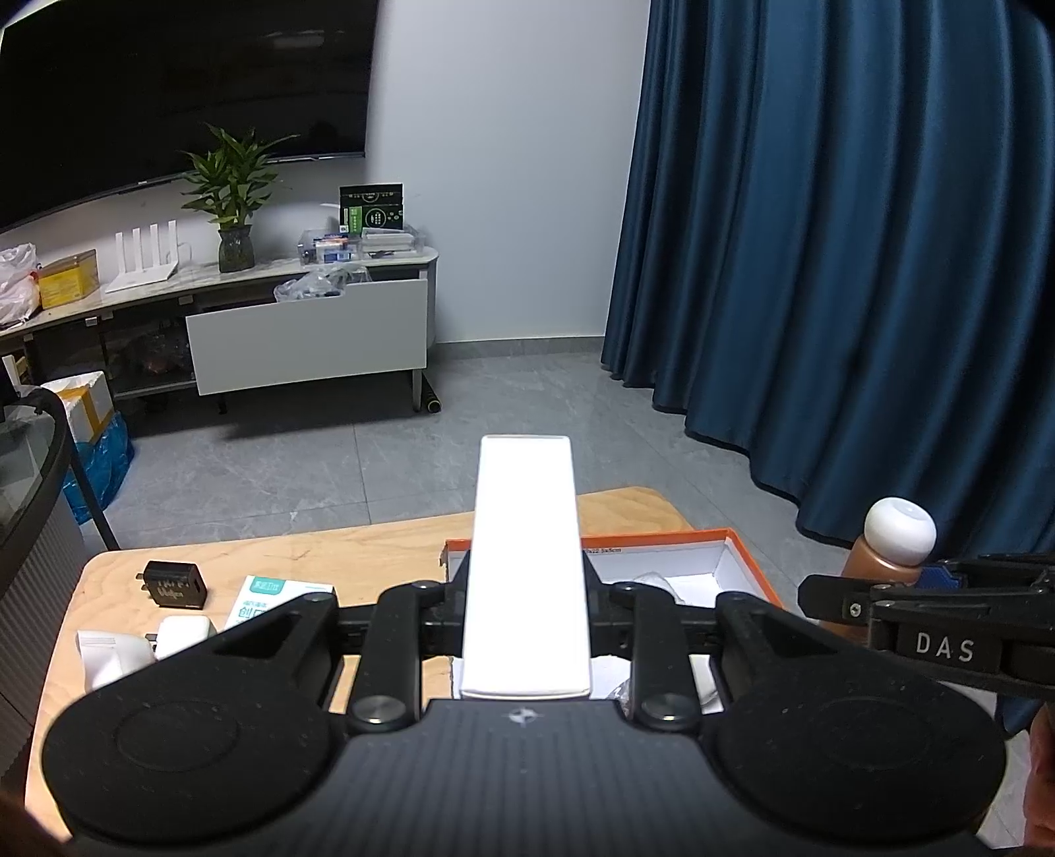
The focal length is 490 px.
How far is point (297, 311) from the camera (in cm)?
103.8
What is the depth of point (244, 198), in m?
0.997
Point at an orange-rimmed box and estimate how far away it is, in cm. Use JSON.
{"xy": [746, 554], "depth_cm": 36.1}
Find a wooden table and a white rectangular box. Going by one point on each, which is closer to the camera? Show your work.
Wooden table: pixel (370, 554), depth ≈ 38.7 cm
White rectangular box: pixel (526, 567), depth ≈ 10.4 cm
Depths: 10.4 < 38.7
Closer to the camera: white rectangular box
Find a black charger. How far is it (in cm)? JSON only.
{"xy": [173, 584], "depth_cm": 29.1}
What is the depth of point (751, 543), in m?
1.045
